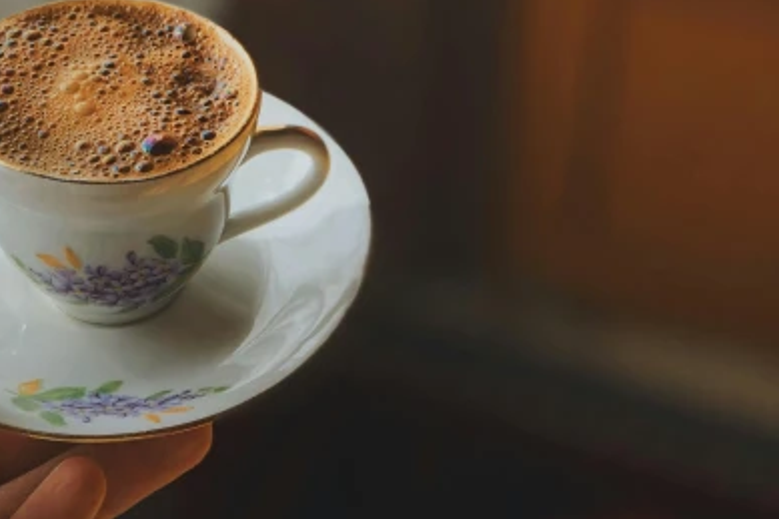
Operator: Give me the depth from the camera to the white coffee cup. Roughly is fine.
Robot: ~463 mm
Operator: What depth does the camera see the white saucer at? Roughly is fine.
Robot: ~487 mm
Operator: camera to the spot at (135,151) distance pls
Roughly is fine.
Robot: ~467 mm
